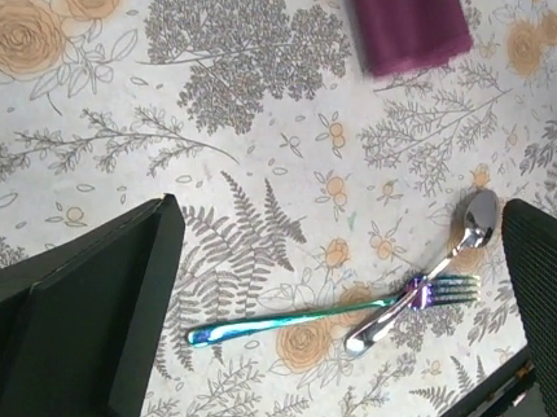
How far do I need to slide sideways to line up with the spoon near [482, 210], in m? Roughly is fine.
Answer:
0.11 m to the right or so.
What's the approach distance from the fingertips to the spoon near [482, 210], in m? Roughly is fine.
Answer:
0.15 m in the pointing direction.
